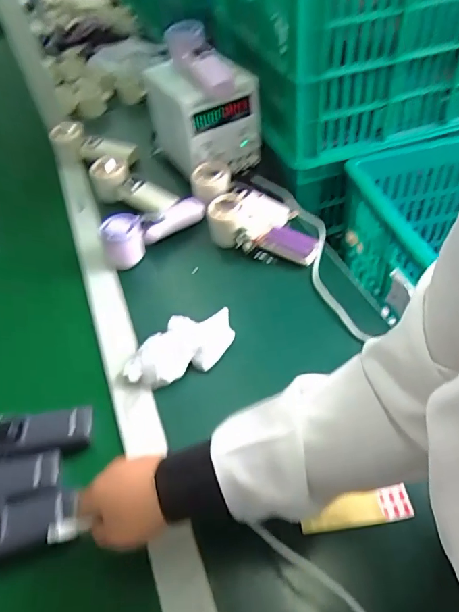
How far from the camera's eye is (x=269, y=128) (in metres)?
0.795

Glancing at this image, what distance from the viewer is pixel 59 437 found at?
455 millimetres

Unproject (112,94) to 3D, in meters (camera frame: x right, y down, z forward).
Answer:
(-0.277, -0.500, 1.050)

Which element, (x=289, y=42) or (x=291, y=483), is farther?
(x=289, y=42)

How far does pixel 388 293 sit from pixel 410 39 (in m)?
0.352

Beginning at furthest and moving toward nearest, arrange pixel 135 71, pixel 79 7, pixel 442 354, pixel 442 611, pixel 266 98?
pixel 79 7
pixel 135 71
pixel 266 98
pixel 442 611
pixel 442 354

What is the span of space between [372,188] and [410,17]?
0.225m

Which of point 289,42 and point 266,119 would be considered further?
point 266,119

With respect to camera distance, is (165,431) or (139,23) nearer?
(165,431)

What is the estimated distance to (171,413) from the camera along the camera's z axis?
19.50 inches

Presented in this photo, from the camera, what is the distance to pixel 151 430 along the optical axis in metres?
0.492

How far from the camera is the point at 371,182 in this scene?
699 millimetres

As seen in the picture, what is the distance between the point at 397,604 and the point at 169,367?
1.014 feet

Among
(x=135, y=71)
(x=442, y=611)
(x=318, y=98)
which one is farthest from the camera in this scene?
(x=135, y=71)

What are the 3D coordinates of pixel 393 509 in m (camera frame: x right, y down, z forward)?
(0.147, 0.183, 0.399)

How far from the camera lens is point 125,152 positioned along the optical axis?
2.752ft

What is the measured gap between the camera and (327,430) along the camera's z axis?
0.323 meters

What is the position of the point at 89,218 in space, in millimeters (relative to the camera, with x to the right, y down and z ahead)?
(-233, -145, 737)

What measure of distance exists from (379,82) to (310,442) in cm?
54.1

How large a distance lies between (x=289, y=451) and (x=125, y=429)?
9.56 inches

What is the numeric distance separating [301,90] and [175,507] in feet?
1.745

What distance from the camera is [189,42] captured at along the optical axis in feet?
2.314

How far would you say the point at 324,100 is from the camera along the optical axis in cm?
61.9
